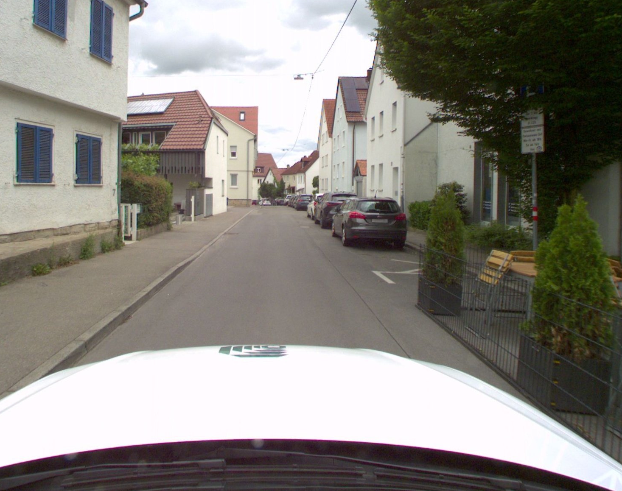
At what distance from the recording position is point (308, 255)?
10223 mm

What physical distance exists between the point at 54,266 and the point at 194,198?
44.9 feet

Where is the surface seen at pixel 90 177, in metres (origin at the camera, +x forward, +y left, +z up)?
(8.46, 4.96, 1.47)

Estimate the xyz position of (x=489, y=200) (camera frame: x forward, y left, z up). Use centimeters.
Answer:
(1388, -543, 147)

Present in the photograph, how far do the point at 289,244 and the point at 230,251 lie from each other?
232 cm

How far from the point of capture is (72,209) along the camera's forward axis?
26.4 ft

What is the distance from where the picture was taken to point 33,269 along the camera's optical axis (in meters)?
6.17

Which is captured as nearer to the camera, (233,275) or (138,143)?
(233,275)

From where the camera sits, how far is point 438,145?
16.6 metres

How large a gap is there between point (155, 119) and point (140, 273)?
67.8ft

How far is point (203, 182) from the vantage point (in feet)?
73.2

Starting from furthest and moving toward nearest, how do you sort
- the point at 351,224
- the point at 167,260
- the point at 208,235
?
the point at 208,235 > the point at 351,224 > the point at 167,260

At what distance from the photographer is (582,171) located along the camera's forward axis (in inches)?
334

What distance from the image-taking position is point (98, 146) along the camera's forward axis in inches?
342

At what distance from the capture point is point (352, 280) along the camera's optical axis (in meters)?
7.50

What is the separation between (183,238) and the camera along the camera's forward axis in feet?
41.9

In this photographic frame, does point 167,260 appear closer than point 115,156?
Yes

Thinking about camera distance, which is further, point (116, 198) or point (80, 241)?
point (116, 198)

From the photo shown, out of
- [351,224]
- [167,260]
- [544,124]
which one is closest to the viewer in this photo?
[167,260]

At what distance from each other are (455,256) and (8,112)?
290 inches

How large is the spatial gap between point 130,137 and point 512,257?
2320 cm

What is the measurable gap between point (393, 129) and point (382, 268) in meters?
10.5

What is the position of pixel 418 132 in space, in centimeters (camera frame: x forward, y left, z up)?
(1614, -396, 428)
